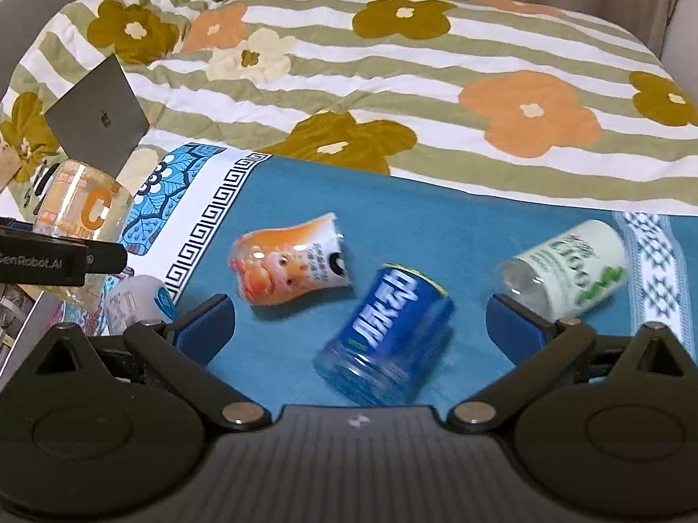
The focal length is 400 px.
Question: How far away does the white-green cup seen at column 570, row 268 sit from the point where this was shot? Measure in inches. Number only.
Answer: 9

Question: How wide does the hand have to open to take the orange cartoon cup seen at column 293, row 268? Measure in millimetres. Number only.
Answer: 54

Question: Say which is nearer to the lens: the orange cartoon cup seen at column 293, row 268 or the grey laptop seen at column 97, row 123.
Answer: orange cartoon cup

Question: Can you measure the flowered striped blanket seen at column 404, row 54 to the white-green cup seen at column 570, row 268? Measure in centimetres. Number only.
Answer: 73

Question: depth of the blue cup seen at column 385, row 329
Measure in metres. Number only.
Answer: 0.23

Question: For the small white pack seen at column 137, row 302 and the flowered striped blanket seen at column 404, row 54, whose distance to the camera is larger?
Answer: flowered striped blanket

